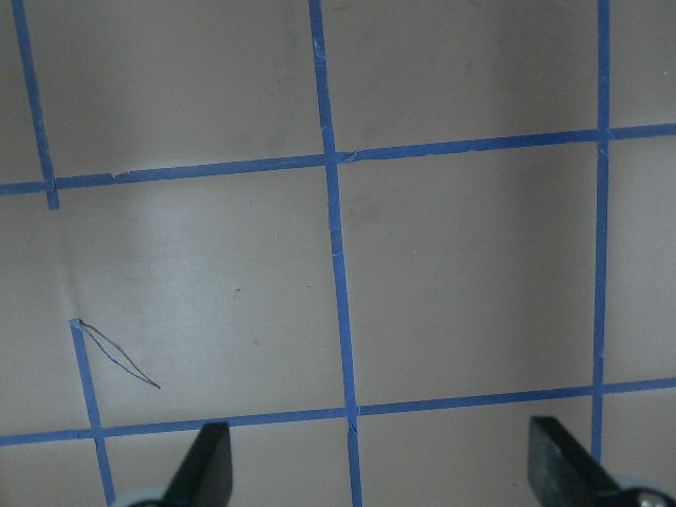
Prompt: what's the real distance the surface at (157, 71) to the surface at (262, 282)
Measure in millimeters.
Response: Just about 201 mm.

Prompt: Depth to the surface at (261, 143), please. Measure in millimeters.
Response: 425 mm or so.

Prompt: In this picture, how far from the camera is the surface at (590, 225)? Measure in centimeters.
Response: 44 cm or so.

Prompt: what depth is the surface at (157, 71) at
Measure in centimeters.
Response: 41 cm, roughly.

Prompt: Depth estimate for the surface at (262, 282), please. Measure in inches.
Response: Close to 18 in.

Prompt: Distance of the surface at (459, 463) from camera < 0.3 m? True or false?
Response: false

